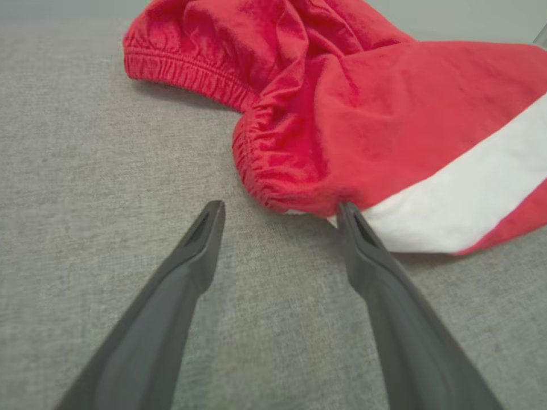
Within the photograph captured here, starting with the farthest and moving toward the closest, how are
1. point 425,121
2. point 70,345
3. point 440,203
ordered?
point 425,121 → point 440,203 → point 70,345

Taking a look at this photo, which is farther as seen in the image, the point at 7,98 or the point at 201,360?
the point at 7,98

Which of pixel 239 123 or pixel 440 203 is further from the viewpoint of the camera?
pixel 239 123

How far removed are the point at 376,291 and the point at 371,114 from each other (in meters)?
0.083

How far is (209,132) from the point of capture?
0.518ft

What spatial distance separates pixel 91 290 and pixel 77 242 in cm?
2.2

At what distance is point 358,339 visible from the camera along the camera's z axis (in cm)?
10.7

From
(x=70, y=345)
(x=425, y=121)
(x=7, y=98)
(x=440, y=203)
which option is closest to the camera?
(x=70, y=345)

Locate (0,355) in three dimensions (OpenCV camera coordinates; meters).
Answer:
(-0.089, 0.049, 0.086)

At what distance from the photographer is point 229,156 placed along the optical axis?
0.148m

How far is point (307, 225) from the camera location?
0.429 feet

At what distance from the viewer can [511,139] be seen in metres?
0.139

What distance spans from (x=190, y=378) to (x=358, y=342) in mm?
62

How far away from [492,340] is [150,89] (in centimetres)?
22.5

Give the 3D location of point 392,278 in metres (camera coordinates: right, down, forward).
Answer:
(0.031, 0.019, 0.073)

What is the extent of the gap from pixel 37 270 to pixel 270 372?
0.094 m

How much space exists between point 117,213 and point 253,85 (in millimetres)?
102

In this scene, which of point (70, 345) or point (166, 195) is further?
point (166, 195)

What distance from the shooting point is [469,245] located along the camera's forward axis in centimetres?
11.2

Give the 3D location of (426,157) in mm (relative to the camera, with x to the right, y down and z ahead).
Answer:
(69, -22, 124)

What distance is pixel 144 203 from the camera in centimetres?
12.5

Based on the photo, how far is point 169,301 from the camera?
69 millimetres

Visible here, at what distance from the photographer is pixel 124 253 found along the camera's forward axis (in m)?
0.111
